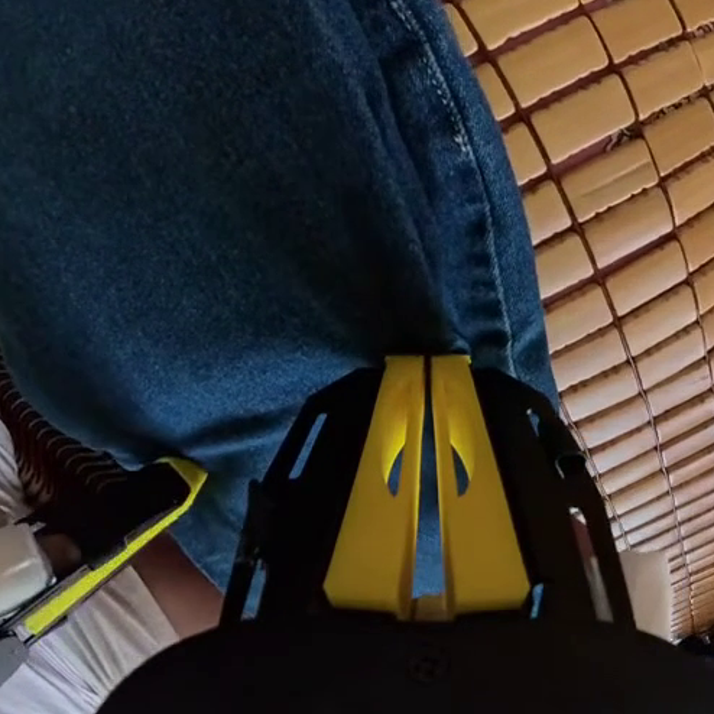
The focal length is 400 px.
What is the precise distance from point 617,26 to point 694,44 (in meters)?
0.042

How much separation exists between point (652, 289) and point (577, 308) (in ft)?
0.140

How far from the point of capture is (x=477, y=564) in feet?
0.202

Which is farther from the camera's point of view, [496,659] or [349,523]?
[349,523]

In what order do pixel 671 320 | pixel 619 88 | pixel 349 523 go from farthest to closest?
pixel 671 320 → pixel 619 88 → pixel 349 523

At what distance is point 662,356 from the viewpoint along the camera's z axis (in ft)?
0.590

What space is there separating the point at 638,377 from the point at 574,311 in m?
0.065

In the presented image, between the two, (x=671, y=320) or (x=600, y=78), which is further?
(x=671, y=320)

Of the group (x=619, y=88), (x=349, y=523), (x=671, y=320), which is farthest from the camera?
(x=671, y=320)

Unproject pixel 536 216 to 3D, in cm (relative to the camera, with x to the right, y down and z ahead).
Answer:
(7.5, -6.1, 15.4)

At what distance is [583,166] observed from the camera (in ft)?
0.459

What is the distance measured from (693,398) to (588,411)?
7.5cm

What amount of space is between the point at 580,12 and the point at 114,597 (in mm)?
572

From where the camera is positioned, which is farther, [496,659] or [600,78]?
[600,78]

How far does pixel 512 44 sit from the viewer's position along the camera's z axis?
4.73 inches

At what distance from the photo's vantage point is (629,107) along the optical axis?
0.124 m

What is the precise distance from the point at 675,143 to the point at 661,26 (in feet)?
0.180

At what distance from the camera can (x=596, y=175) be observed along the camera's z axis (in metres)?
0.141

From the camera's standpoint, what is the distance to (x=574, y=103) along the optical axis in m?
0.127

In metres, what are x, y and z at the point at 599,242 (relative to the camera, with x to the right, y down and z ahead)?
(0.108, -0.052, 0.155)

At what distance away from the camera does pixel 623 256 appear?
0.516 ft

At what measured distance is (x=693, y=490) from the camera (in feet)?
0.756

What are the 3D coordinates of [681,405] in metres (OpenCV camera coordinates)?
(0.199, 0.032, 0.196)
